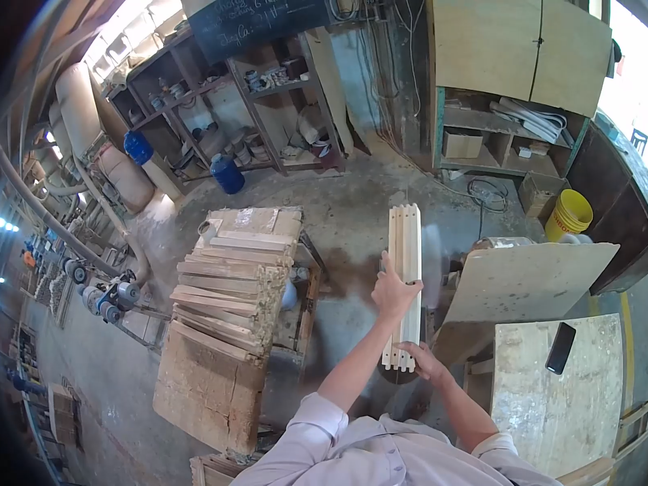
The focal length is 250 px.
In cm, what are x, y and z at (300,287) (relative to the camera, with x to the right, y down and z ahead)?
(-14.0, 26.0, 143.8)

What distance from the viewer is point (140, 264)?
77.00 inches

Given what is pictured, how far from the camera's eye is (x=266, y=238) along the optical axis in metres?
1.047

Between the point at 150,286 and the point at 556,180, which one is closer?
the point at 556,180

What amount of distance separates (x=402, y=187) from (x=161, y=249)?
2.593 m

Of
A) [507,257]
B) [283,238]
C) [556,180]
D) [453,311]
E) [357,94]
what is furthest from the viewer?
[357,94]

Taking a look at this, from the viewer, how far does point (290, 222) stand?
108.1 centimetres

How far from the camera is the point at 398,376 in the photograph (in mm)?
1208

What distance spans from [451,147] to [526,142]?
0.826 meters

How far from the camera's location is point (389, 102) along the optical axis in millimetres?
1956

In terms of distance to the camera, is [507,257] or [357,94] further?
[357,94]

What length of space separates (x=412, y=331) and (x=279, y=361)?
0.902 metres

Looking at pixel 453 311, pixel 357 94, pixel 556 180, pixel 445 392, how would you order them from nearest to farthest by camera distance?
pixel 445 392, pixel 453 311, pixel 556 180, pixel 357 94

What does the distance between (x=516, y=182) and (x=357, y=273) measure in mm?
1625

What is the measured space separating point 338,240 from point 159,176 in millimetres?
2452

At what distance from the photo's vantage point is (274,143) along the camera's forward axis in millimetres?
2059

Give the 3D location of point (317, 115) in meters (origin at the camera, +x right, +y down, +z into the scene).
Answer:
(-0.074, -1.093, 1.948)

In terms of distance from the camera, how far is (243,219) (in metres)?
1.182

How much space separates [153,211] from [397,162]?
3.152 m

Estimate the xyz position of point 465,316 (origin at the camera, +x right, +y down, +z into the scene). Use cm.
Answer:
(49.8, 26.4, 75.8)

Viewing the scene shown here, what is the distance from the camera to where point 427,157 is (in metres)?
1.997

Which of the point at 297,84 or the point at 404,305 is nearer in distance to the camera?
the point at 404,305

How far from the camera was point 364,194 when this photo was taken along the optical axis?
2.024m
